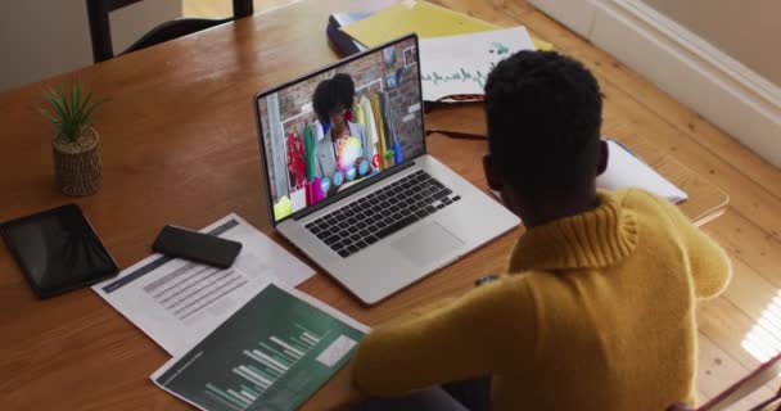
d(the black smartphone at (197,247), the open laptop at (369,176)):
0.36 m
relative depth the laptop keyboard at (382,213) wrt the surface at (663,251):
0.42 m
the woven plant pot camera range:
2.71 m
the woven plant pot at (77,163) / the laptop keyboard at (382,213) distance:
0.55 m
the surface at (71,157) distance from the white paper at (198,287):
0.33 m
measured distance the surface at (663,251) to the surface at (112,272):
0.94 m
